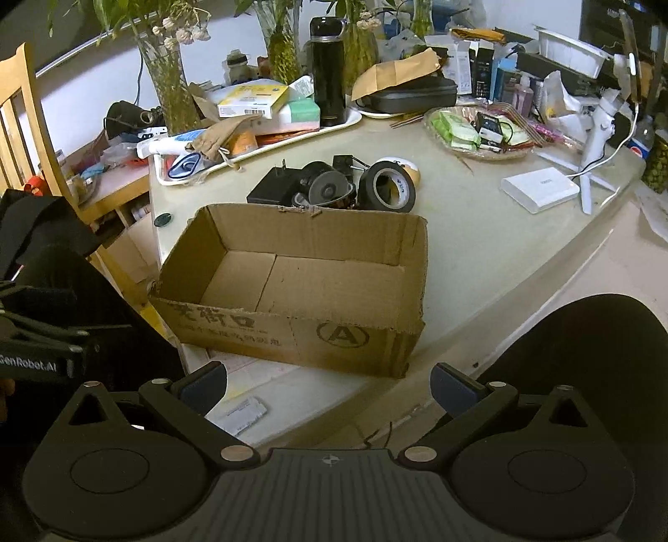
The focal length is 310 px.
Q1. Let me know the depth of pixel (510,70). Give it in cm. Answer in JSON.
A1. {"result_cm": 56.7}

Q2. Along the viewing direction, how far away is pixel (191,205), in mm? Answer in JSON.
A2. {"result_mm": 455}

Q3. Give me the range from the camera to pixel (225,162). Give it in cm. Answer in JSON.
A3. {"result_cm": 48.9}

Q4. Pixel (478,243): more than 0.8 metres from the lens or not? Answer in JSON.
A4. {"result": false}

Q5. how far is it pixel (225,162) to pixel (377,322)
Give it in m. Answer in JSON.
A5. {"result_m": 0.390}

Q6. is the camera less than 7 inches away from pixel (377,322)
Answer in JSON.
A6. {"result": false}

